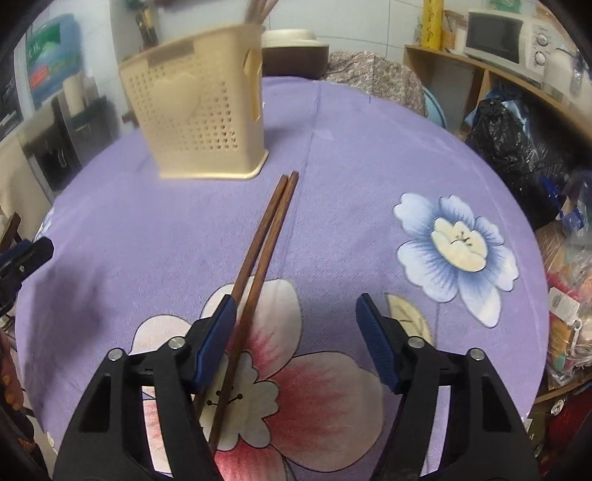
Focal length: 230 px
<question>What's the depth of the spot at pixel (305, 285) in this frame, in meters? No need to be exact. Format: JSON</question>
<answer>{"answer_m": 0.15}</answer>
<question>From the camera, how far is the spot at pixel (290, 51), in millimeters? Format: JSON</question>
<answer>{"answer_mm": 505}</answer>
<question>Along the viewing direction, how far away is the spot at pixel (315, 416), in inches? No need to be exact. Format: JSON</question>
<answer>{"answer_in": 4}</answer>
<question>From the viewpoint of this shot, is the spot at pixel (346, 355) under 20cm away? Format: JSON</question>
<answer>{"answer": true}</answer>
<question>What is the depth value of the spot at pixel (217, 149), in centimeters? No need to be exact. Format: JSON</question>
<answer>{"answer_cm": 20}</answer>
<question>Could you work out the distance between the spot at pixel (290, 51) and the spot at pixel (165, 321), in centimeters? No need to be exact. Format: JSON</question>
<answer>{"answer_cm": 72}</answer>
